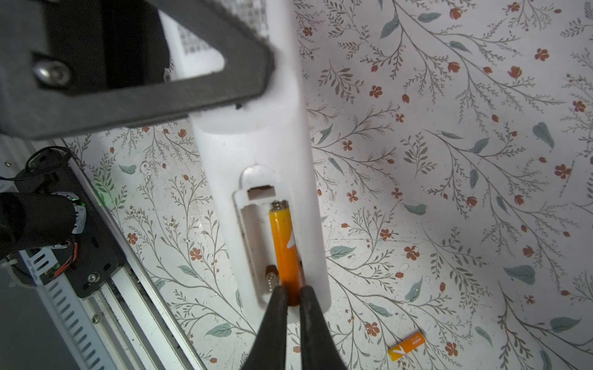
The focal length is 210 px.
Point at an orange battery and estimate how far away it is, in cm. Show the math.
Pixel: (402, 348)
Opposite edges: (389, 356), (423, 335)
Span in the image = √((423 − 389)² + (356 − 335)²) = 40 px
Real span ≈ 4.3 cm
Distance = focal length × real span ÷ span in the image = 210 × 4.3 ÷ 40 = 22.6 cm
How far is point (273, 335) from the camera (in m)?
0.065
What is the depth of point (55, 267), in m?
0.285
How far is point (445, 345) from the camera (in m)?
0.235
